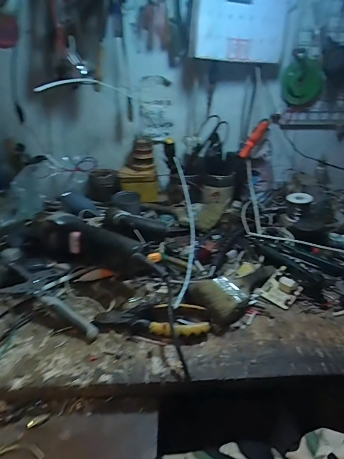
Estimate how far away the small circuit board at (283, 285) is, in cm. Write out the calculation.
Edge pixels: (285, 267), (260, 297)
Actual size ~ 6.3 cm
Apparent size = sqrt((285 - 260)**2 + (297 - 267)**2) = 39 px
Focal length ~ 310 px
Distance from the camera = focal length * actual size / apparent size = 310 * 6.3 / 39 = 50.1 cm
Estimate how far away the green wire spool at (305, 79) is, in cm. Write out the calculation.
Edge pixels: (301, 59), (301, 106)
Actual size ~ 10.9 cm
Apparent size = 106 - 59 = 47 px
Distance from the camera = focal length * actual size / apparent size = 310 * 10.9 / 47 = 71.9 cm
